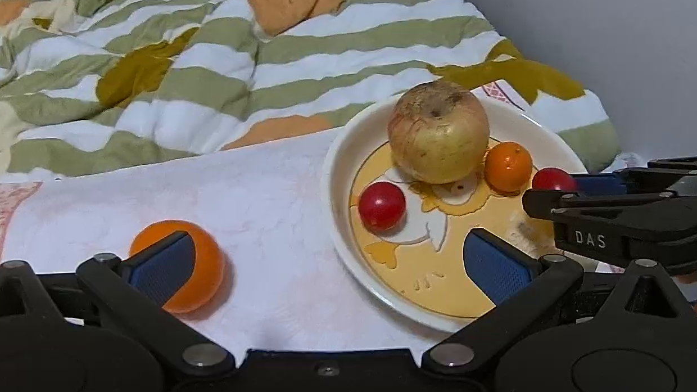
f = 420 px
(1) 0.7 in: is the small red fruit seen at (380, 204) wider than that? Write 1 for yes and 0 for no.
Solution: 1
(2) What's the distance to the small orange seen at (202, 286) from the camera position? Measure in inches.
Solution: 8.7
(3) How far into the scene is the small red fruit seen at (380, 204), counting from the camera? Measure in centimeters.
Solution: 26.1
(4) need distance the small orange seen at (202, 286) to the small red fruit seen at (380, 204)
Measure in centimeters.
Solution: 11.9
